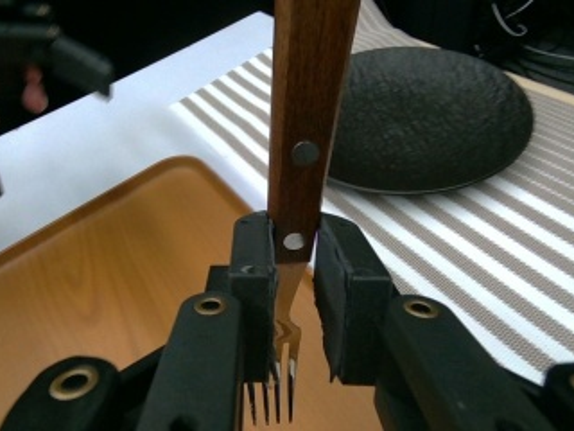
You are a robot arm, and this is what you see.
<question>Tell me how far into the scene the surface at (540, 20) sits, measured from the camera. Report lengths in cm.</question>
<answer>I'd say 145.8 centimeters.</answer>
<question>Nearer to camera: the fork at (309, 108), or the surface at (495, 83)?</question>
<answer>The fork at (309, 108) is closer to the camera.</answer>
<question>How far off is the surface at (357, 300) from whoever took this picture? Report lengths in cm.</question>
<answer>7.2 centimeters from the camera.</answer>
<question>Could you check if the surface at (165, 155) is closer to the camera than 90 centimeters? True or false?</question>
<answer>true</answer>
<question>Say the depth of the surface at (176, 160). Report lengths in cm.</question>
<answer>36.5 centimeters.</answer>
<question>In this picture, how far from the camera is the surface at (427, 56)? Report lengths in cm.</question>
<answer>The surface at (427, 56) sits about 40.6 centimeters away.</answer>
